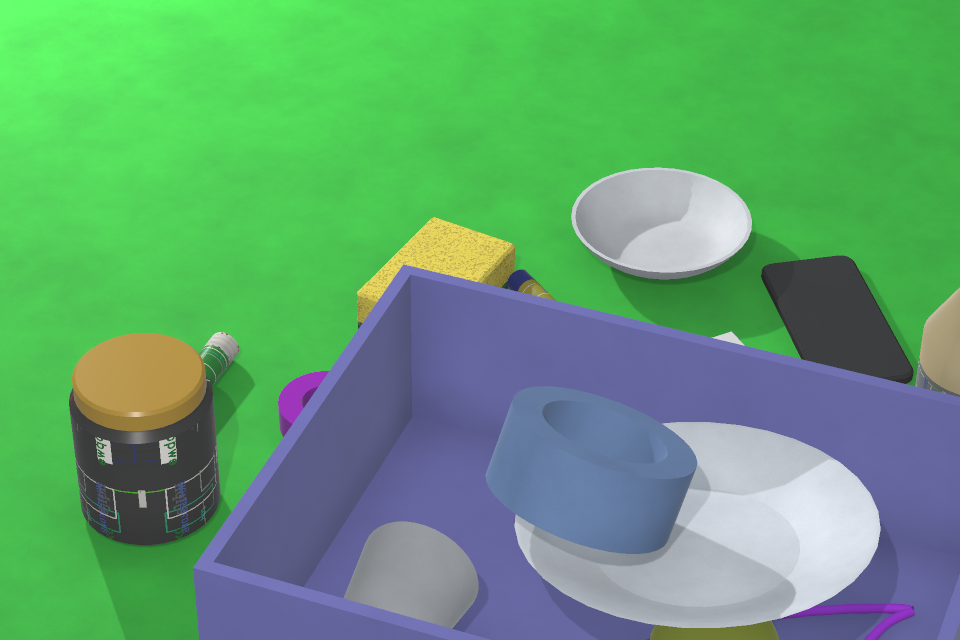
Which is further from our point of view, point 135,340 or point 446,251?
point 446,251

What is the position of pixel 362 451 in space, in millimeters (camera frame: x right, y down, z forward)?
(-74, 82, 1596)

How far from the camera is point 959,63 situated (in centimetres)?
203.3

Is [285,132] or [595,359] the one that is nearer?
[595,359]

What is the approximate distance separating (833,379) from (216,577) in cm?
39.7

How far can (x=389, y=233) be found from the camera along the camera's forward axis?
1845 millimetres

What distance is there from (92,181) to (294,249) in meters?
0.177

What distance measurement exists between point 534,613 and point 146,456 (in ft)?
0.826

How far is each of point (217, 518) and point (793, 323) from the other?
0.427m

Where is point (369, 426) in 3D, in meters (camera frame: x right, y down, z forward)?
(-0.069, 0.067, 1.598)

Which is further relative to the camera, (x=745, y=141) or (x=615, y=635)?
(x=745, y=141)

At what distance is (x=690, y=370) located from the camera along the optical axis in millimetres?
1567

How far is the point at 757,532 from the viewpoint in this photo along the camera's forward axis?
1.481 m

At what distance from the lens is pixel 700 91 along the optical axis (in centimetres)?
199.8

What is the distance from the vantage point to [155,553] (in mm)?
1576

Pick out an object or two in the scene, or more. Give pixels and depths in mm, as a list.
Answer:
- plate (729, 538): 1476 mm

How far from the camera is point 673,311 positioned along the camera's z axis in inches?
69.84

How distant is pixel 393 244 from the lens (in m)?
1.834
